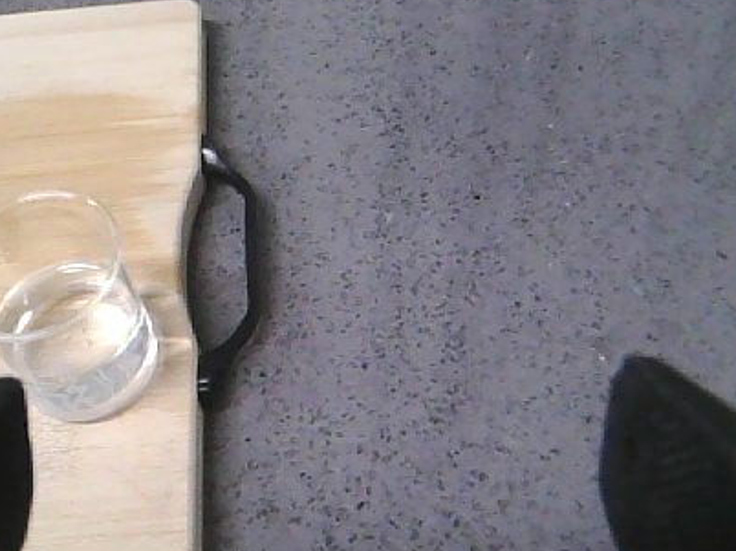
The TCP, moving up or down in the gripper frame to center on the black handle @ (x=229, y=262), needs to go 7.2 centimeters down.
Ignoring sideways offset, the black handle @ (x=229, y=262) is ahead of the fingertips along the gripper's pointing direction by 20.4 centimeters.
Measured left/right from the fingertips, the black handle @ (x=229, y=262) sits 3.3 centimeters left.
